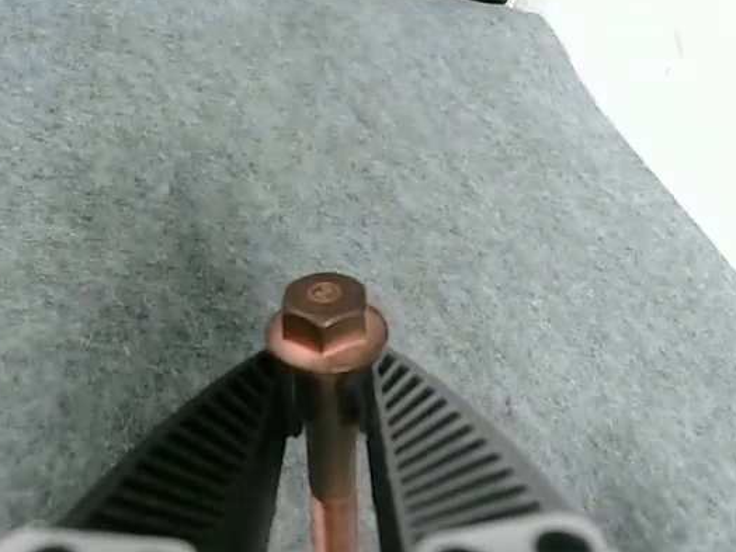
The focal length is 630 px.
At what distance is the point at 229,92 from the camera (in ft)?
1.059

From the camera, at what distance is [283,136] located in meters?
0.321

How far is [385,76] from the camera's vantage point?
39.7 centimetres

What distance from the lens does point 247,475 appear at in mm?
95

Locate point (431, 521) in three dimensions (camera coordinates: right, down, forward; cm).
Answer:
(0.8, 3.2, 8.4)

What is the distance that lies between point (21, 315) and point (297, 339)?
142 millimetres

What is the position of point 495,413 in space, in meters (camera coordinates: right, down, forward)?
(0.055, 0.059, 0.278)

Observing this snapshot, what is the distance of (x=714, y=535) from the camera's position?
293mm

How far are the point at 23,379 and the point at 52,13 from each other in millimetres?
194

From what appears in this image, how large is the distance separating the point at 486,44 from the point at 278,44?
191 mm

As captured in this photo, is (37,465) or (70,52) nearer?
(37,465)

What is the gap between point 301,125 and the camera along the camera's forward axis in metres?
0.332

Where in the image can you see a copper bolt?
[326, 325]

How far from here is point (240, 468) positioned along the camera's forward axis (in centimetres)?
9.5

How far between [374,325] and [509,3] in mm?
527

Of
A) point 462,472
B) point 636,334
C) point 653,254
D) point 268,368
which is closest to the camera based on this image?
point 462,472

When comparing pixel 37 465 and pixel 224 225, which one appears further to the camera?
pixel 224 225

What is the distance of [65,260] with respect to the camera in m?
0.226
